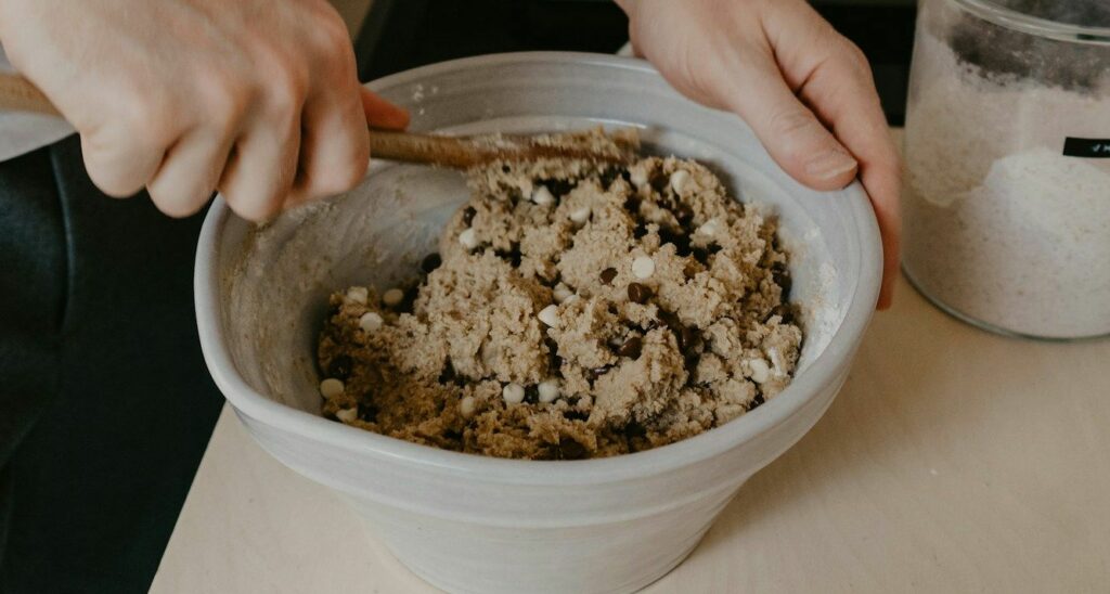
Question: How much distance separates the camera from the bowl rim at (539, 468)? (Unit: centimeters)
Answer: About 51.0cm from the camera.

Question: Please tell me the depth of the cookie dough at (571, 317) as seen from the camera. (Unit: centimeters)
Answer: About 62.8cm from the camera.

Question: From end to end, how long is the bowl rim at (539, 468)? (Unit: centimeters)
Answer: 23.4cm end to end.

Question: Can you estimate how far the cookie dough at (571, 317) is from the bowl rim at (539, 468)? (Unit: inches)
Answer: Around 5.1in.

